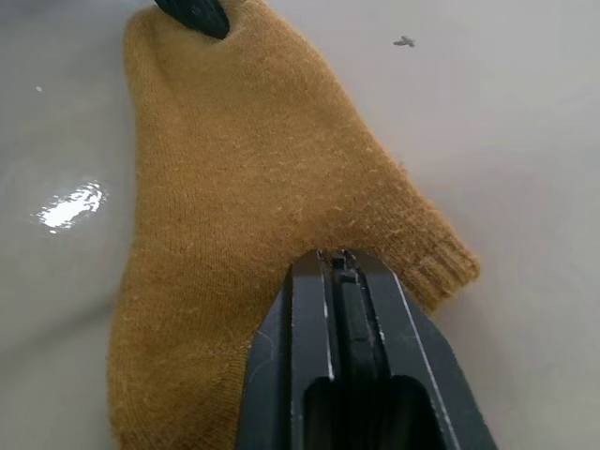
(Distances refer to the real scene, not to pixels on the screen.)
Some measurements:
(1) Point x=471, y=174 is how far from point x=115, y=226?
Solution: 11.1 cm
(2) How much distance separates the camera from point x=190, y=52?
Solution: 14.1 cm
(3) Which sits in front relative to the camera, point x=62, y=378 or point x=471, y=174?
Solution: Point x=62, y=378
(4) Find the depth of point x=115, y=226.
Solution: 11.2 cm
